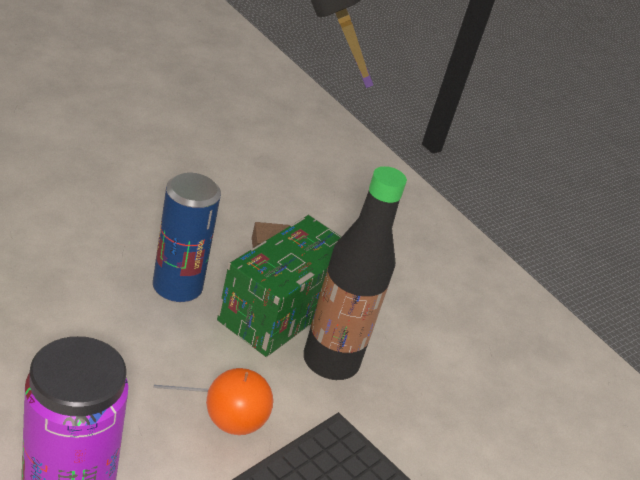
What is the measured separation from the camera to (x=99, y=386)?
0.70 meters

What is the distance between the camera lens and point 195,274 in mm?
973

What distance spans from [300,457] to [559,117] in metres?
2.33

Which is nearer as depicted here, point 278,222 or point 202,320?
point 202,320

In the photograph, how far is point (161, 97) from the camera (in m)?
1.29

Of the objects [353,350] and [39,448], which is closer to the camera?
[39,448]

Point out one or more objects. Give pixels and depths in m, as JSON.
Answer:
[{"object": "bottle", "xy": [356, 282], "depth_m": 0.879}, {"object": "jar", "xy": [74, 411], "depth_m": 0.688}]

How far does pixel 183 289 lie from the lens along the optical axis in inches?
38.57

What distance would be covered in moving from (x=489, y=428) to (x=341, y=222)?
327 mm

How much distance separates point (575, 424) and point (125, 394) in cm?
48.8

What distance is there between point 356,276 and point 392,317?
0.617 feet

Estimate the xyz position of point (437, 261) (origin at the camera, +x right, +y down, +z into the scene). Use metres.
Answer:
(0.139, 0.026, 1.144)

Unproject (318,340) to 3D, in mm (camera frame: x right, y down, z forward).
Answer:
(-1, 98, 939)

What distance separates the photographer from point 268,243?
0.97 m

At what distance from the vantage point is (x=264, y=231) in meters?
1.08

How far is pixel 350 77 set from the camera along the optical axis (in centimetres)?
289.0

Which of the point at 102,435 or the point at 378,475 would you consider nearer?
the point at 102,435

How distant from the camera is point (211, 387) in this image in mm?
865
